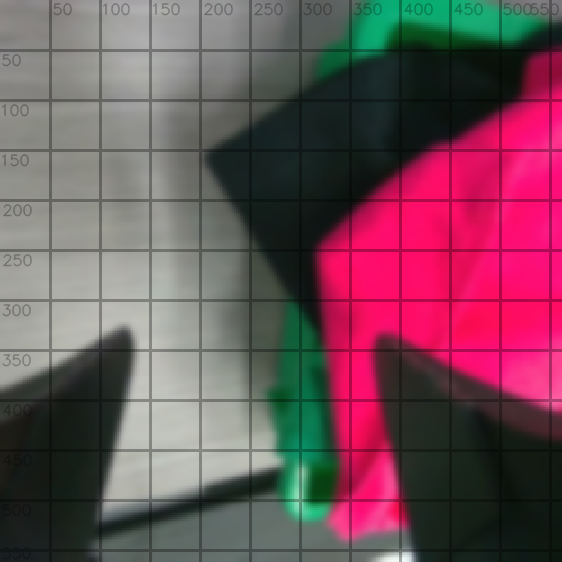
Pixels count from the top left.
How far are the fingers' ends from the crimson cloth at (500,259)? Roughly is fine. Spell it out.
Nine centimetres.
